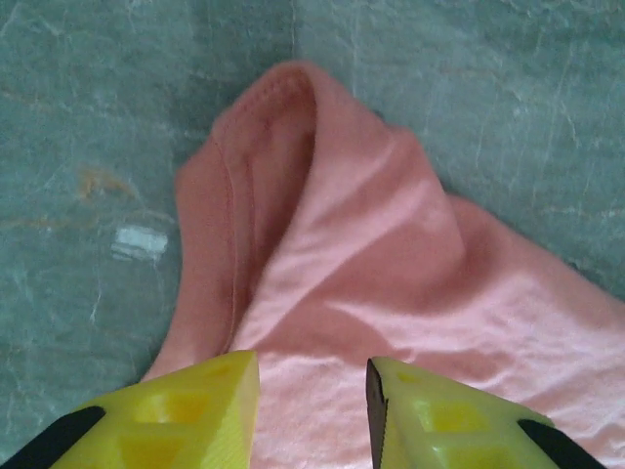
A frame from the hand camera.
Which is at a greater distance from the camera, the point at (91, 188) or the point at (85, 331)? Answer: point at (85, 331)
